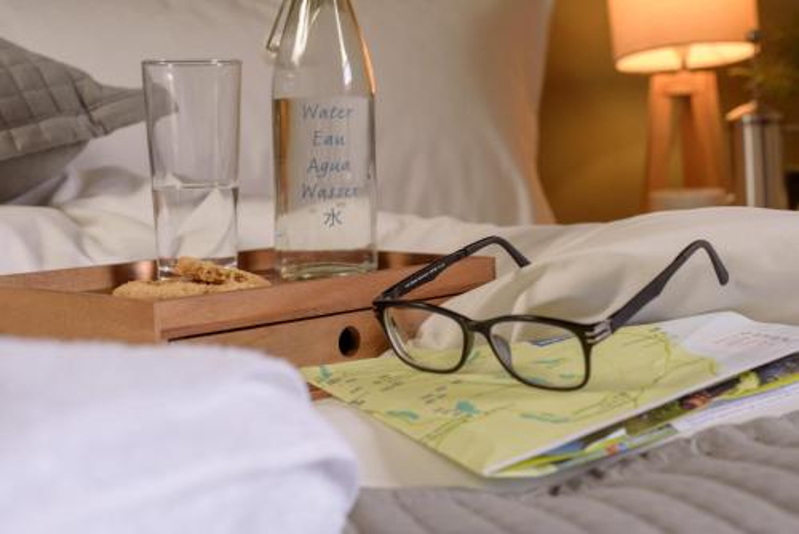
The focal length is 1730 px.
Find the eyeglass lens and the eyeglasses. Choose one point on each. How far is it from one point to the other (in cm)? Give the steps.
Eyeglass lens: pixel (540, 352), depth ≈ 94.4 cm
Eyeglasses: pixel (510, 333), depth ≈ 98.4 cm
Gap across the image ≈ 1.7 cm
Depth gap = 98.4 − 94.4 = 4.0 cm
Straight-line distance = √(gap across the image² + depth gap²) = √(1.7² + 4.0²) = 4.3 cm
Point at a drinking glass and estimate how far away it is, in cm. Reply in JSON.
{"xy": [194, 159], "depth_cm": 111.5}
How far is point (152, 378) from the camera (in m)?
0.647
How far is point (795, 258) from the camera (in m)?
1.030
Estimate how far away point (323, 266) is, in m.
1.120
